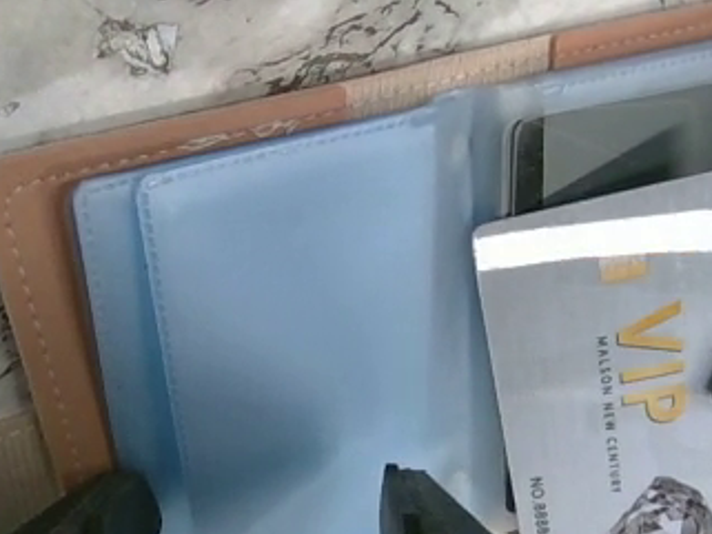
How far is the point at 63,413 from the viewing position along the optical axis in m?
0.133

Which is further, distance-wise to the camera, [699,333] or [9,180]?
[699,333]

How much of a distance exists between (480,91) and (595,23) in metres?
0.031

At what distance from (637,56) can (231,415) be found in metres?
0.099

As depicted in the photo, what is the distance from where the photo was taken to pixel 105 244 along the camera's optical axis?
4.87 inches

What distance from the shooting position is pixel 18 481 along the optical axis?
138 millimetres

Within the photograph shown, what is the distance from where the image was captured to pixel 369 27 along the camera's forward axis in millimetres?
146

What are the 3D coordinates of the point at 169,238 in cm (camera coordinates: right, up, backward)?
(-2.7, 0.4, -12.7)

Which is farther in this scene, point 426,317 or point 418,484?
point 426,317

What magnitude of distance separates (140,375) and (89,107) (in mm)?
41

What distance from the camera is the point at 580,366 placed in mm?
171

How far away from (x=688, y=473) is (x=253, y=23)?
125 millimetres

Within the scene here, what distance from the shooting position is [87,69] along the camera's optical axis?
12.6 cm

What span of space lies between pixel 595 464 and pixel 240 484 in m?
0.076

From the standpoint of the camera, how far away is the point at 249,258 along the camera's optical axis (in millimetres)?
135

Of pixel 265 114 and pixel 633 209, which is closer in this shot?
pixel 265 114

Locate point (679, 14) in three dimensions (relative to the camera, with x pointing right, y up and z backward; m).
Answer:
(0.060, 0.047, -0.174)

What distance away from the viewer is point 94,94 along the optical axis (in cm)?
12.7

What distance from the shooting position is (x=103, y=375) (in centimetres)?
13.1

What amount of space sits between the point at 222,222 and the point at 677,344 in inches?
3.67

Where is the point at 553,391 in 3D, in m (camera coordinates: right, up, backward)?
(0.038, -0.025, -0.172)
